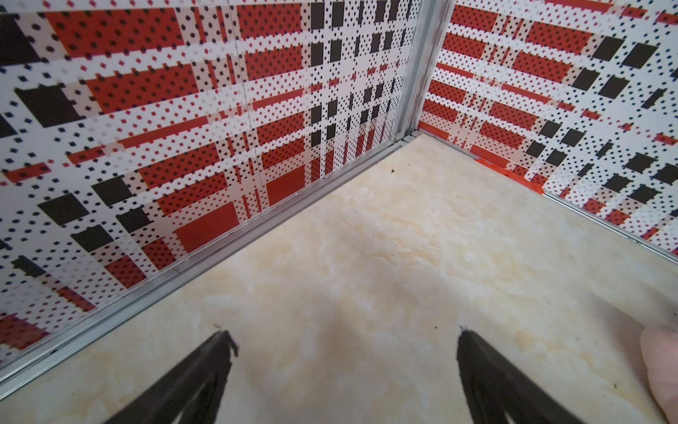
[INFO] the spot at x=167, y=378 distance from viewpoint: 6.9 cm.
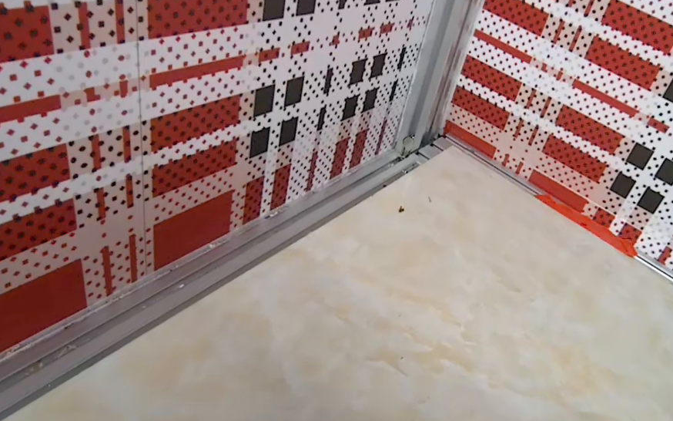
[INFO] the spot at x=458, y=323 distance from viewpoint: 35.5 cm.
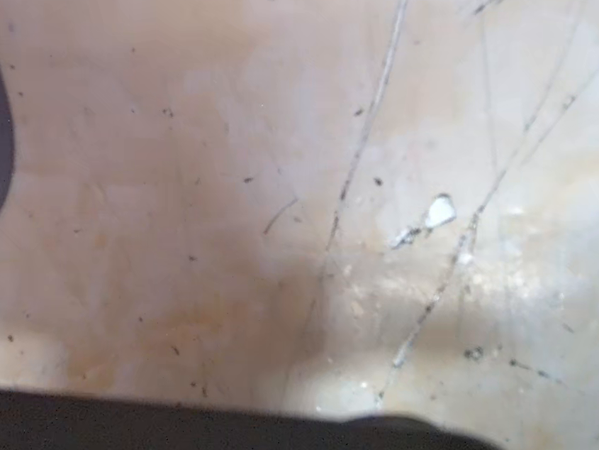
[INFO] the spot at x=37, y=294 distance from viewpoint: 10.9 cm.
